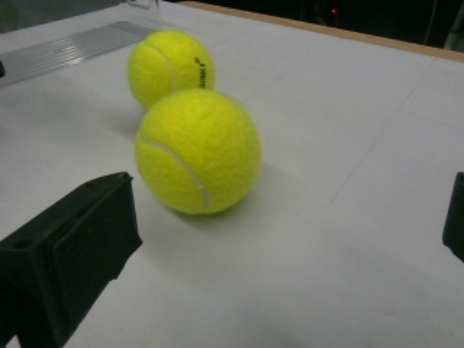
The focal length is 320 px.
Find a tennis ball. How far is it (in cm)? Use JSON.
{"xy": [199, 150], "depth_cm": 14.0}
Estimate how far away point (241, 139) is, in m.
0.150
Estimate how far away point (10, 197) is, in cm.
19.1
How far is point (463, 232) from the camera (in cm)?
8.2
